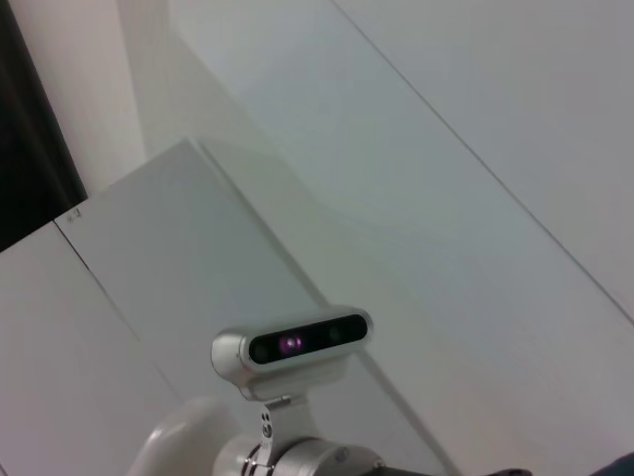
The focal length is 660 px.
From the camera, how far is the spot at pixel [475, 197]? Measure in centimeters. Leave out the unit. 69.3
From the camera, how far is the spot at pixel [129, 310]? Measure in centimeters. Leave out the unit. 120.4
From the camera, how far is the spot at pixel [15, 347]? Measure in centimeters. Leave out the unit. 119.2
